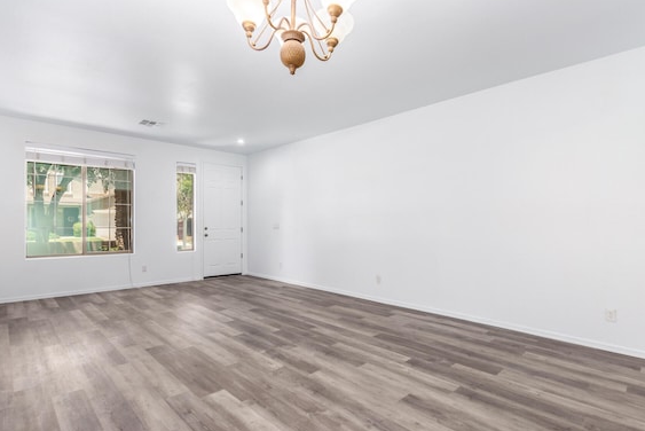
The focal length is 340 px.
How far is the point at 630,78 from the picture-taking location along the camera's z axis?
3.05 meters

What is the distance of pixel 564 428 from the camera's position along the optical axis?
1.94 metres

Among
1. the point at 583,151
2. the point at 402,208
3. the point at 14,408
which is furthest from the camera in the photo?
the point at 402,208

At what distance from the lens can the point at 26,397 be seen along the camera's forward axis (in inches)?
90.6

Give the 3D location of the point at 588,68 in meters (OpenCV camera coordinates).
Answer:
(2.57, -1.42, 3.25)

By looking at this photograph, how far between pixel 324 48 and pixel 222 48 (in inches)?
35.2

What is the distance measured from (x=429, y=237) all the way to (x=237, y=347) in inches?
108

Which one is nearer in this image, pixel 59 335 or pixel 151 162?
pixel 59 335

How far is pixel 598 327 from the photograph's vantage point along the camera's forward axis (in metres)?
3.15

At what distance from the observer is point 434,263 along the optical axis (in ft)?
14.3

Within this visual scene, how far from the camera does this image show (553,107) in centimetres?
345

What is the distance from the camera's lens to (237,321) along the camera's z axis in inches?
159

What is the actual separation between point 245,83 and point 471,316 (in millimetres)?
3774

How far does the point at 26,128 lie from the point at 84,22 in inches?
144

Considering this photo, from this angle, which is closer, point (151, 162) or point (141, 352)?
point (141, 352)

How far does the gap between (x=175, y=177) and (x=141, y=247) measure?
4.84 ft

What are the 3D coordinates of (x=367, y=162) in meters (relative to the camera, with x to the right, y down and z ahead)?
(0.70, -0.82, 5.23)

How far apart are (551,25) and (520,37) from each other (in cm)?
22

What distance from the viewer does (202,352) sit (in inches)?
121

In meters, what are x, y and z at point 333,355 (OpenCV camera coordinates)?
(0.10, 1.26, 2.98)

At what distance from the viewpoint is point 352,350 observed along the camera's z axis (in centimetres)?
312

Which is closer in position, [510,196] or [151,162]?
[510,196]

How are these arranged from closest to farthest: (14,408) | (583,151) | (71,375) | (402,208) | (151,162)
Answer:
(14,408), (71,375), (583,151), (402,208), (151,162)
